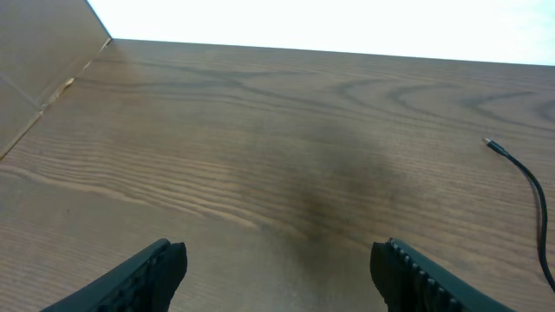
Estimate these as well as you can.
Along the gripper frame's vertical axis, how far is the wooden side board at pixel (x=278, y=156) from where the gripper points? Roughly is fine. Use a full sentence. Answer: The up/down move of the end effector in its own frame that lines it up with the wooden side board at pixel (x=278, y=156) is 11 cm down.
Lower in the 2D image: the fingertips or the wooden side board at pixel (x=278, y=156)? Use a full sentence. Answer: The fingertips are lower in the 2D image.
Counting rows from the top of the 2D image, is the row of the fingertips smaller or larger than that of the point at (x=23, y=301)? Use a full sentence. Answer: The row number is smaller for the fingertips.
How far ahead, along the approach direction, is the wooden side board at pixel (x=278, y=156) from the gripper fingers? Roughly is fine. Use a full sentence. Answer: The forward distance from the fingertips along the approach axis to the wooden side board at pixel (x=278, y=156) is 30 cm.
